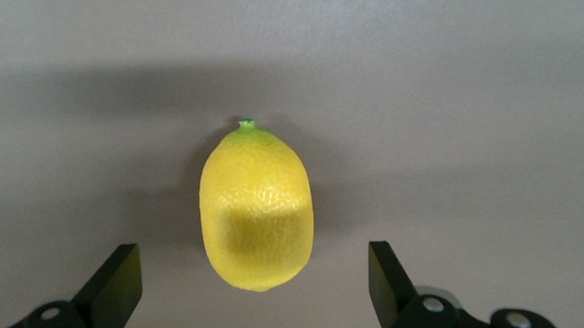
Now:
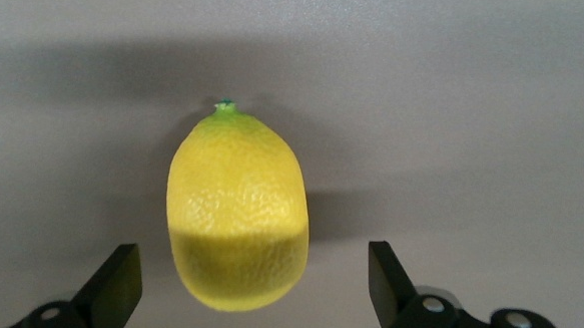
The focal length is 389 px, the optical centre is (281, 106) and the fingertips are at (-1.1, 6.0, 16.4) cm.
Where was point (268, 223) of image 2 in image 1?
[282, 215]
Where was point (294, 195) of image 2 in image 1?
[302, 194]
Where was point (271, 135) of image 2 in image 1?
[284, 147]
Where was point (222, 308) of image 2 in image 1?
[244, 286]
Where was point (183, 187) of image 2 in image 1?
[216, 186]
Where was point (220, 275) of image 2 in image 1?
[244, 255]
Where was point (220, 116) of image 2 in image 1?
[243, 131]
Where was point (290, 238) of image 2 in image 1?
[300, 228]
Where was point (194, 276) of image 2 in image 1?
[222, 257]
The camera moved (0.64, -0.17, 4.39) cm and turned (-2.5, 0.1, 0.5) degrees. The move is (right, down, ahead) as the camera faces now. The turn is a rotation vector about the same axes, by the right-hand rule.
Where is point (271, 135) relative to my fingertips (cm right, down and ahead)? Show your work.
Same point in image 1: (284, 147)
Lens distortion: small, but there's too little parallax to triangulate reliably
Estimated depth ≈ 16.6 cm
Right of the camera = (x − centre x) × depth ÷ focal length = (271 − 281) × 16.6 ÷ 389 = -0.4 cm
Down from the camera = (y − centre y) × depth ÷ focal length = (135 − 106) × 16.6 ÷ 389 = 1.2 cm
Offset = (right, down, depth) − fingertips = (-0.4, 1.2, 16.6) − (-1.1, 6.0, 16.4) = (0.7, -4.8, 0.2) cm
Would the fingertips close on that exact spot? no
